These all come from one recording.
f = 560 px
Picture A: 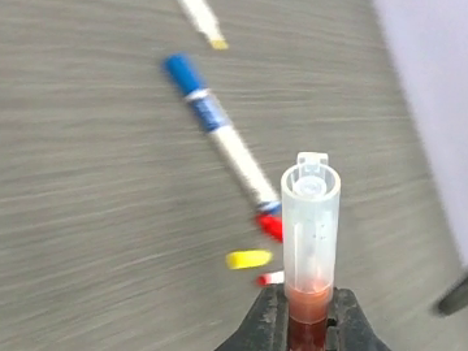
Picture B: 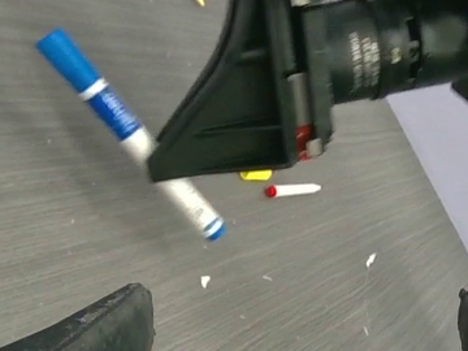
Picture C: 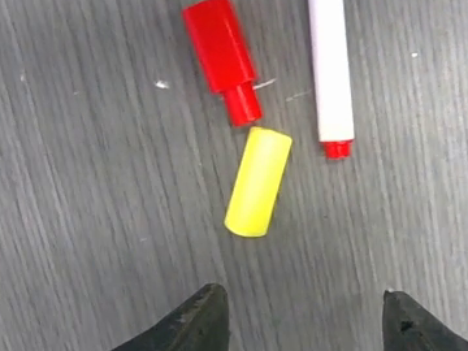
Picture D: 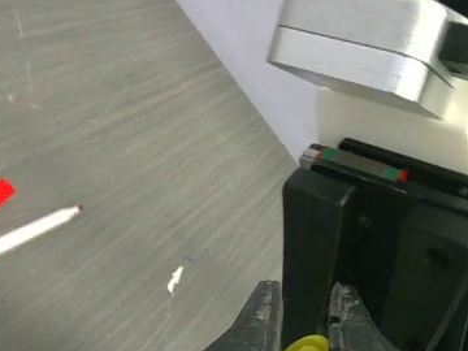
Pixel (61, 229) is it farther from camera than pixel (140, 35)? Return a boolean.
False
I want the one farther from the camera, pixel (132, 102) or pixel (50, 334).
Pixel (132, 102).
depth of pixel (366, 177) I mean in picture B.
About 64.5cm.
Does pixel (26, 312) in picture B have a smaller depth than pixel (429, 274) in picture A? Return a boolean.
True
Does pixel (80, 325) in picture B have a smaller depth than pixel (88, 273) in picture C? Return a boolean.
True
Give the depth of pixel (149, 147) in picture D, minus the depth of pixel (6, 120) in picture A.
17.8cm.
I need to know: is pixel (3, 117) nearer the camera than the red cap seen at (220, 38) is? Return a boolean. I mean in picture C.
False
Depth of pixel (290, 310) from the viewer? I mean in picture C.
About 17.2cm.
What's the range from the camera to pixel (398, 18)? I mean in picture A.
About 77.3cm.
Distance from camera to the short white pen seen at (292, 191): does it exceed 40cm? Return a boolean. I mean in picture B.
True
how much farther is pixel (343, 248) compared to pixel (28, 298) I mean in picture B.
About 23.7cm.
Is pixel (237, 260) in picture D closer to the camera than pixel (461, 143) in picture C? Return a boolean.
False
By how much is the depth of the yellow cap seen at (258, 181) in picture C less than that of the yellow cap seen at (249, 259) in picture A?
26.1cm.
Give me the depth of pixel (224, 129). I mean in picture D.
About 61.5cm.
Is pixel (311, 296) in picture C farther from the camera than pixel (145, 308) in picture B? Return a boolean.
True
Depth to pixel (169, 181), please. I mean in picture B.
About 32.3cm.
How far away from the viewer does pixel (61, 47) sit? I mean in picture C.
About 17.3cm.
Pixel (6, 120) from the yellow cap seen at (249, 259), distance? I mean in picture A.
About 18.6cm.
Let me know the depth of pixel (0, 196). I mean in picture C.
About 18.3cm.
